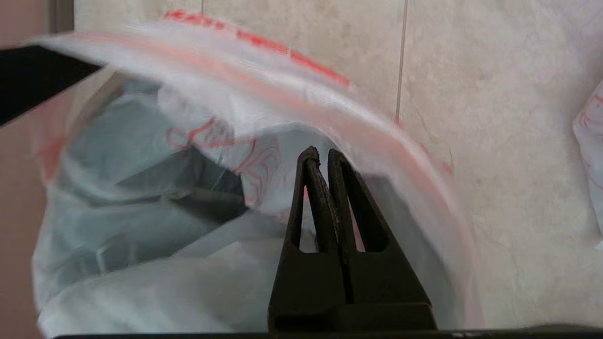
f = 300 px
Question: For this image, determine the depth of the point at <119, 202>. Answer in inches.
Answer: Its depth is about 8.0 in.

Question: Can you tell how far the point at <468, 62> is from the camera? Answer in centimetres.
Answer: Approximately 33.0 cm.

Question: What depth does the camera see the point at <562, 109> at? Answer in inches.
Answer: About 12.0 in from the camera.

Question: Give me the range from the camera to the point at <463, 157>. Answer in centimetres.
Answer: Around 34.3 cm.

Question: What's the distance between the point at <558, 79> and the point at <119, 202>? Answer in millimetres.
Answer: Around 411 mm.

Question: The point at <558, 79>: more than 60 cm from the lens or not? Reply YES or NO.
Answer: NO

